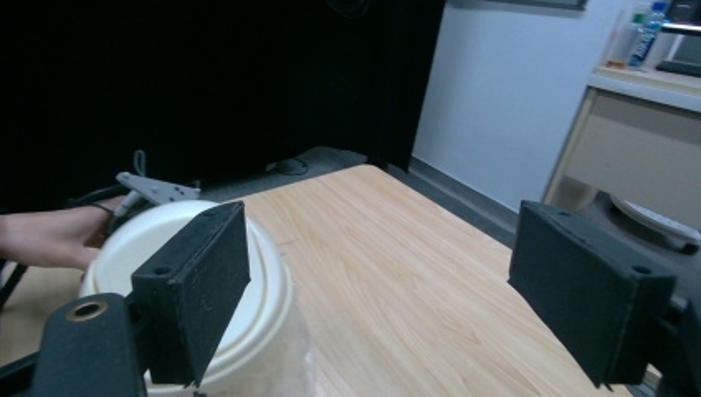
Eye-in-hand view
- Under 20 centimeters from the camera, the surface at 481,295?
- No.
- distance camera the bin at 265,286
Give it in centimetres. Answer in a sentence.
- The distance between the lens and the bin at 265,286 is 23.4 centimeters.
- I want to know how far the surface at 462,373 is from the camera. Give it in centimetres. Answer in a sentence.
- Looking through the camera, the surface at 462,373 is about 36.7 centimeters away.
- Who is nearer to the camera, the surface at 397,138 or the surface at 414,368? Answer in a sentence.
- Looking at the surface at 397,138 and the surface at 414,368, the camera sits closer to the surface at 414,368.
